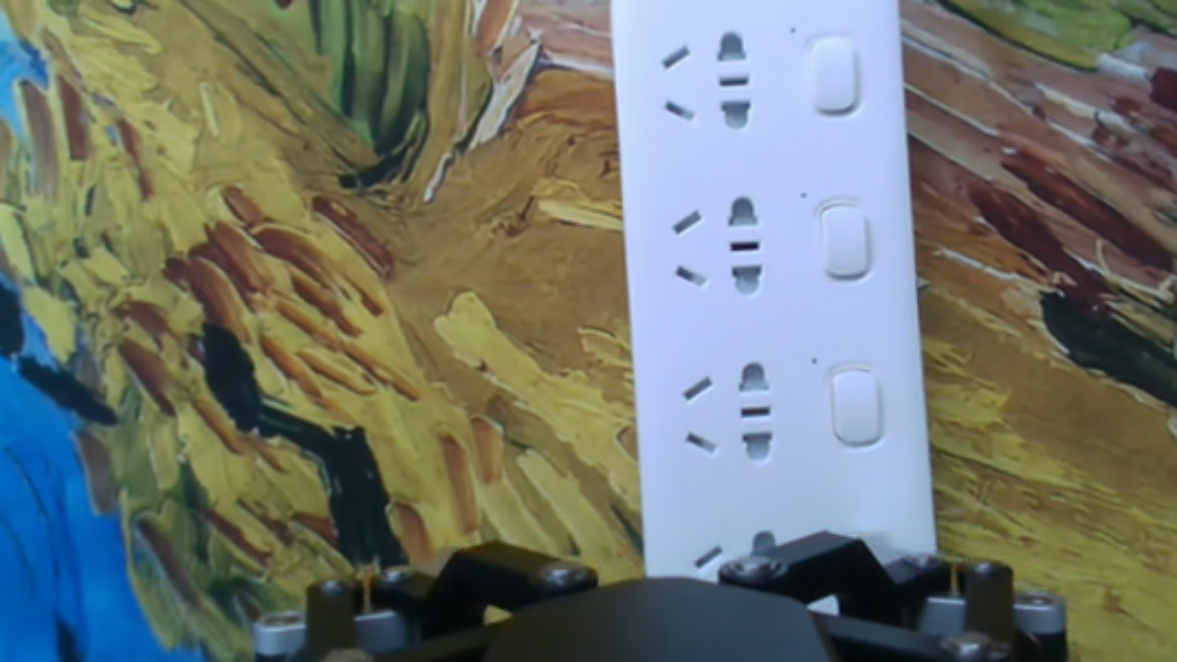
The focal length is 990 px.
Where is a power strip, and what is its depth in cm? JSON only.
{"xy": [760, 260], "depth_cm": 25.0}
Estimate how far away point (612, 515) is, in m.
0.274
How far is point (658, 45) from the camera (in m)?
0.250
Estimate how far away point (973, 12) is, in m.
0.280
